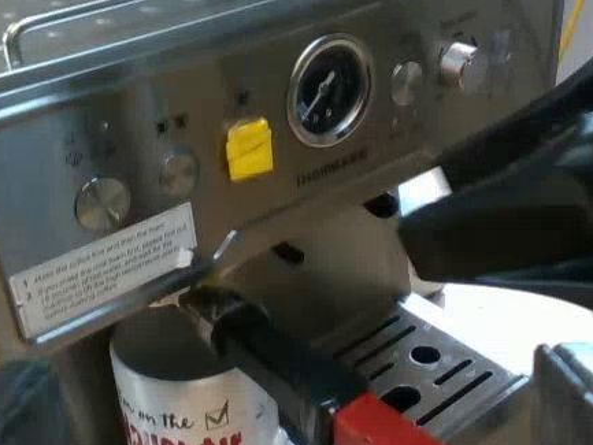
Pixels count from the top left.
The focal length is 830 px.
[request] Do you have the slotted steel drip tray in sight? Return JSON.
[reply] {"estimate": true}
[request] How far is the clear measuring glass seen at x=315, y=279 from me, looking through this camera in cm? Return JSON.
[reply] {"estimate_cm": null}
[request] Is the spot at x=423, y=156 nearer than 30 cm to the camera or not? Return JSON.
[reply] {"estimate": false}
[request] In this picture, how far from the camera is the spot at x=36, y=395 in cm? Return JSON.
[reply] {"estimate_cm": 11}
[request] Find the distance between the spot at x=585, y=0 and the glossy white ceramic mug seen at x=180, y=436. Measure in cm. Return JSON.
[reply] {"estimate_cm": 131}
